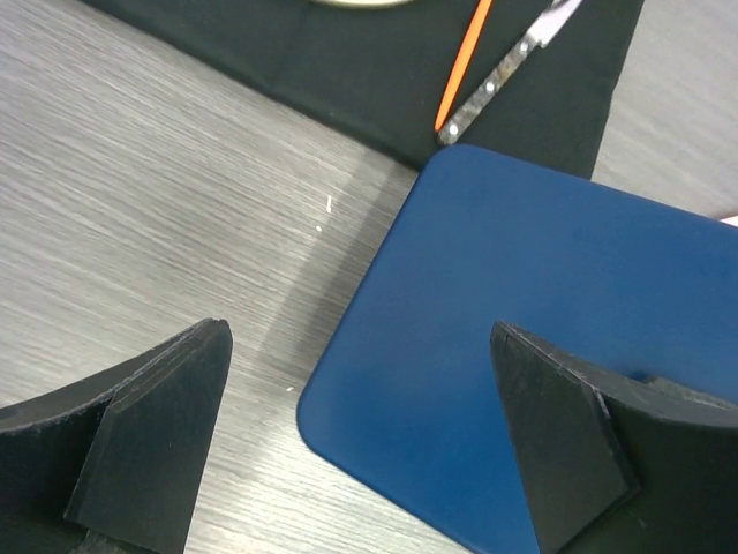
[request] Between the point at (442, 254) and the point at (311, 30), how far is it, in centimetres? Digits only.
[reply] 17.4
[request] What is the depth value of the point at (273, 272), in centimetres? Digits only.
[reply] 27.7
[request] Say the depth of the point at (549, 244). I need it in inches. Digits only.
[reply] 8.4
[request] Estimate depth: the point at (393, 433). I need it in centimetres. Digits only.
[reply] 21.2
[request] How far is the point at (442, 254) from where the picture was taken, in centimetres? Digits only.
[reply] 22.8
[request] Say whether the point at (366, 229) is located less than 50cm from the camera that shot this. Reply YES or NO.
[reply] YES
